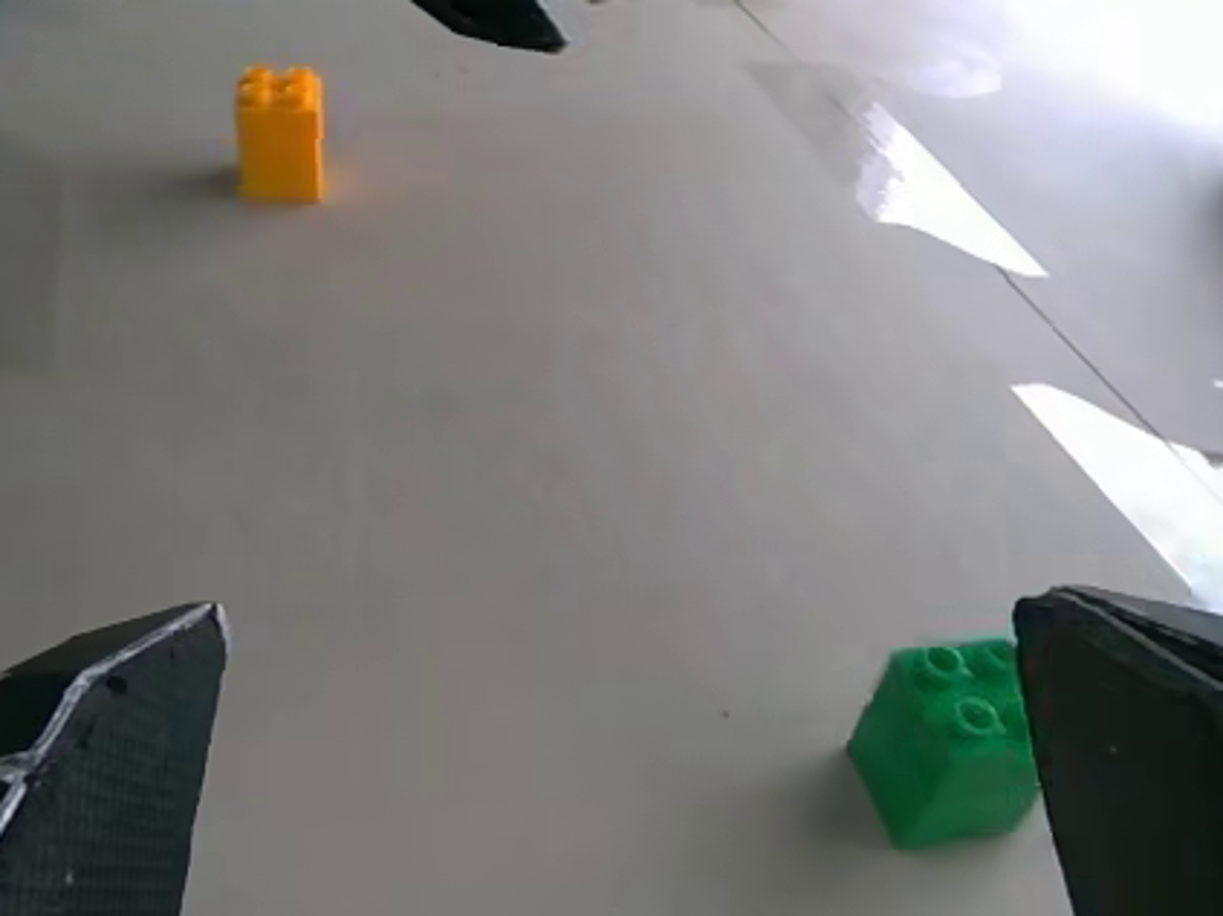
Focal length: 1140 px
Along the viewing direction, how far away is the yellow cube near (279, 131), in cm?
Maybe 41.8 cm.
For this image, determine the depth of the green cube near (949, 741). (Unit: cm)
The camera is 23.5 cm from the green cube near (949, 741).
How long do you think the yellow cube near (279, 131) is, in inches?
My estimate is 1.9 in.
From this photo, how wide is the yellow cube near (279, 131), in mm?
Somewhere near 31 mm.
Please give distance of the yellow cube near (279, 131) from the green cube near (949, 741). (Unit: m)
I'd say 0.318 m.
